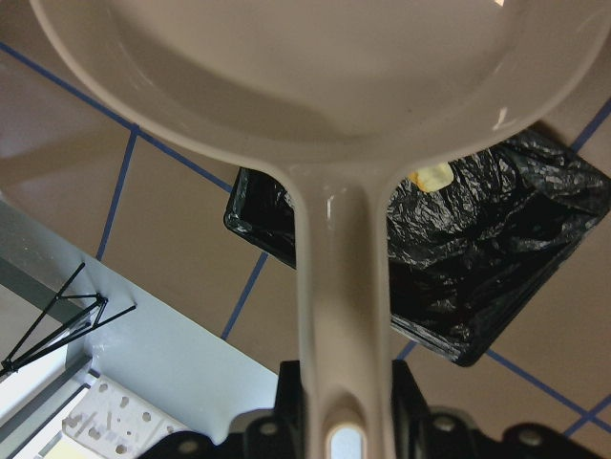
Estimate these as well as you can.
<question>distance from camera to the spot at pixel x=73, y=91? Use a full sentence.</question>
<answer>The distance between the lens and the spot at pixel x=73, y=91 is 60.9 cm.</answer>
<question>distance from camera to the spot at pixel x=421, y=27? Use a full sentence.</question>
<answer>The distance between the lens and the spot at pixel x=421, y=27 is 21.3 cm.</answer>
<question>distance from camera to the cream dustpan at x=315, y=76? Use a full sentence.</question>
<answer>The distance between the lens and the cream dustpan at x=315, y=76 is 21.7 cm.</answer>
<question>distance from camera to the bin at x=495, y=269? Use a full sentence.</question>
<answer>The distance between the lens and the bin at x=495, y=269 is 48.9 cm.</answer>
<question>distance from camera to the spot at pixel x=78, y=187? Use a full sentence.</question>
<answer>The distance between the lens and the spot at pixel x=78, y=187 is 67.0 cm.</answer>
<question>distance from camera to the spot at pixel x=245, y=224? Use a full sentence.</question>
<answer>The distance between the lens and the spot at pixel x=245, y=224 is 51.1 cm.</answer>
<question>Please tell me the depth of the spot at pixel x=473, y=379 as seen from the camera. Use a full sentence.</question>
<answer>Seen from the camera, the spot at pixel x=473, y=379 lies at a depth of 60.6 cm.</answer>
